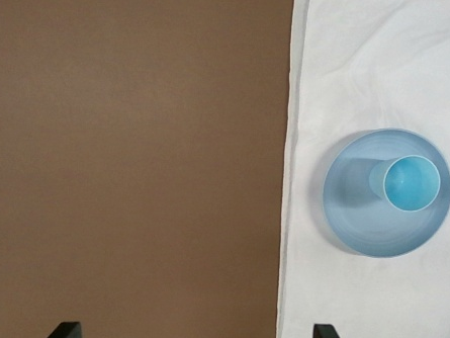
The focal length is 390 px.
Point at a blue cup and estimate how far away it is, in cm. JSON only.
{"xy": [414, 182], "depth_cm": 55.5}
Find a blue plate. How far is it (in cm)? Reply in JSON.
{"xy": [355, 223], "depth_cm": 60.5}
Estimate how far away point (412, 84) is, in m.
0.583
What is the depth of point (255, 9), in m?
0.571
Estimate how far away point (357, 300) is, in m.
0.635
